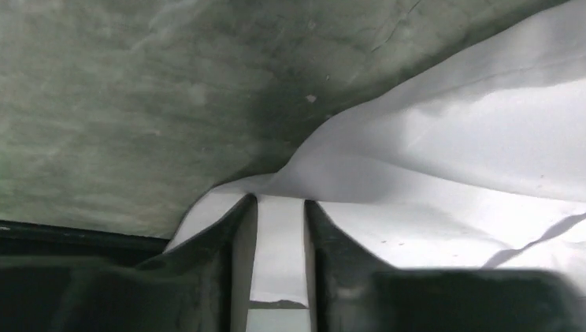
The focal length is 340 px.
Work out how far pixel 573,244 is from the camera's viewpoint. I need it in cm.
24.4 centimeters
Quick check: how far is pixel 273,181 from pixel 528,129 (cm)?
8.5 centimeters
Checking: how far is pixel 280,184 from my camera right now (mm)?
133 millimeters
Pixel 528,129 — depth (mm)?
90 millimeters
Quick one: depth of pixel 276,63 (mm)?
93 millimeters
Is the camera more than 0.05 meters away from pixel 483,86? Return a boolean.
true
